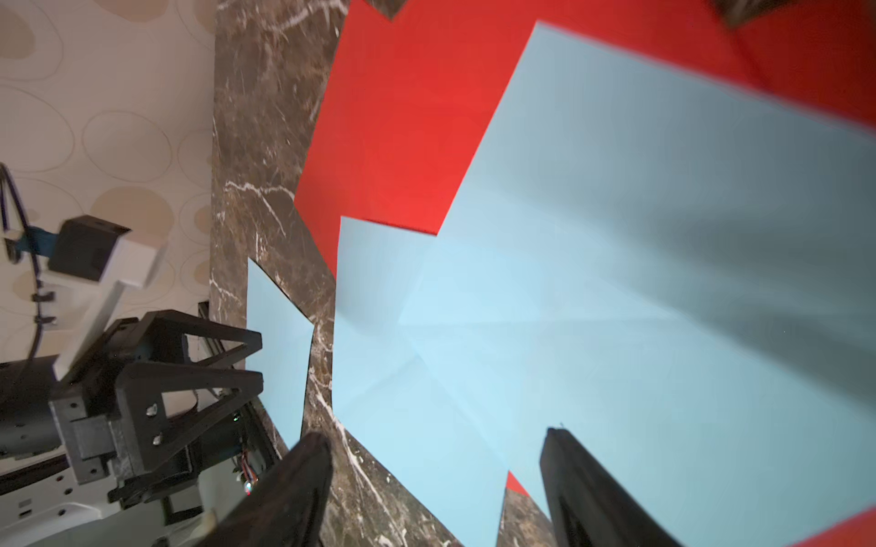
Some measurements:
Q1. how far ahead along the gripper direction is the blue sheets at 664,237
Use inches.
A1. about 2.2 in

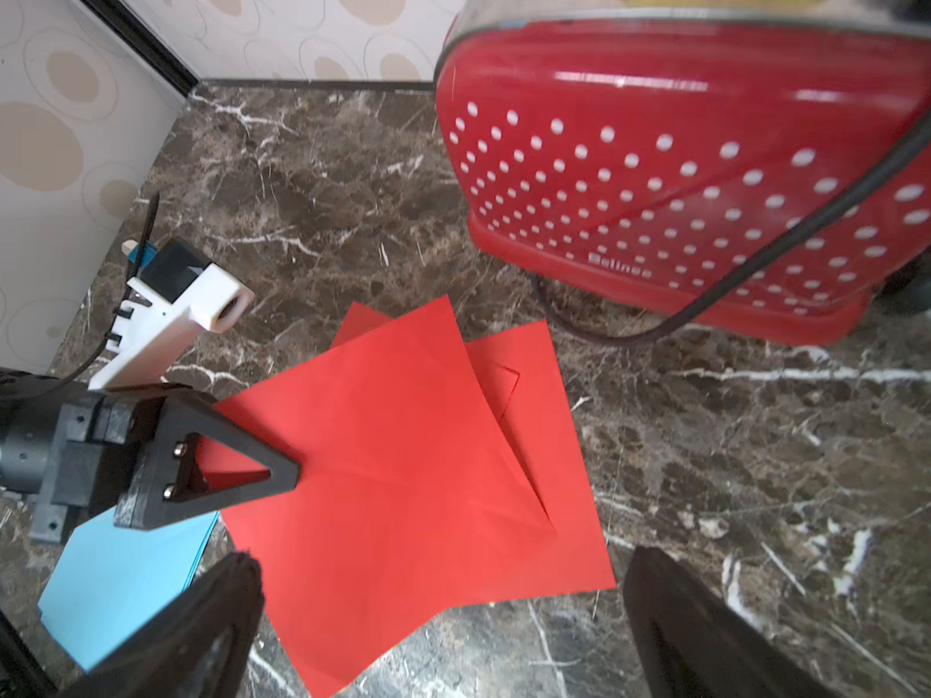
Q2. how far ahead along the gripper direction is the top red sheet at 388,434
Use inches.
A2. about 5.2 in

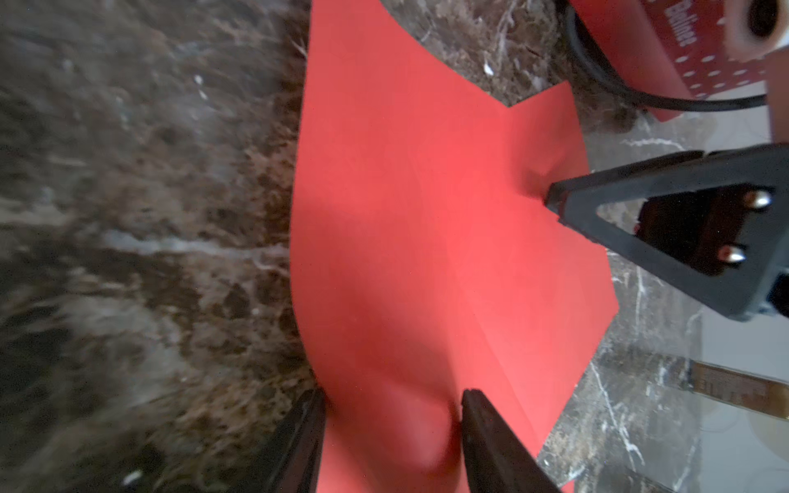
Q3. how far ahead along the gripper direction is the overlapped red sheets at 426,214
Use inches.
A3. about 1.8 in

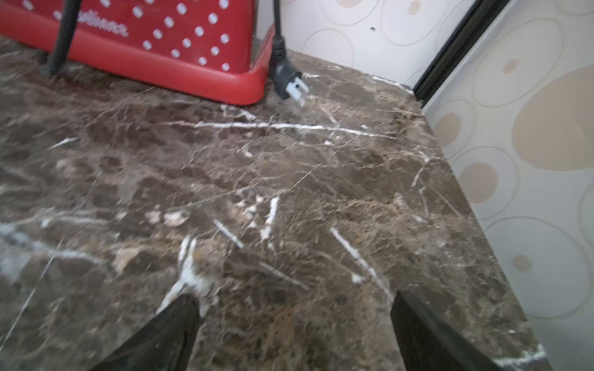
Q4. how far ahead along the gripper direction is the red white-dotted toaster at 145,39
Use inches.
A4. about 6.1 in

